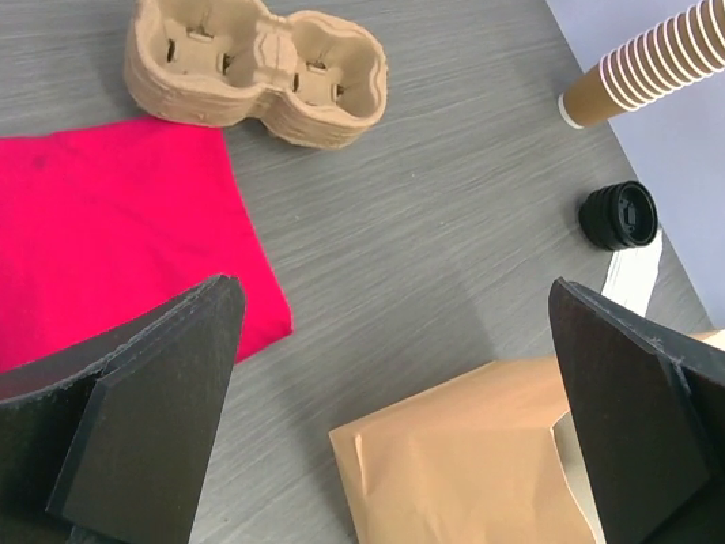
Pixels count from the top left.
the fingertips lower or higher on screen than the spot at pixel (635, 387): higher
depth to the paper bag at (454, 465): 0.329 meters
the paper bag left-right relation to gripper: right
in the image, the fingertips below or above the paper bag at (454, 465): above
